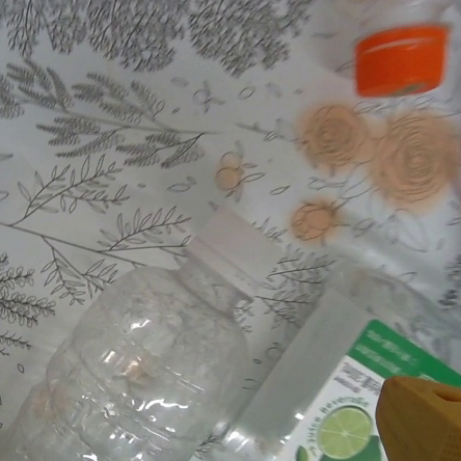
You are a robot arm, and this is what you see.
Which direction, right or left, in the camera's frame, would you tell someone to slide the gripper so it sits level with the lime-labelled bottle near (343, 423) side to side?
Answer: Right
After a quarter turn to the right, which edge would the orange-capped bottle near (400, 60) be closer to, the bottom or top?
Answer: Bottom
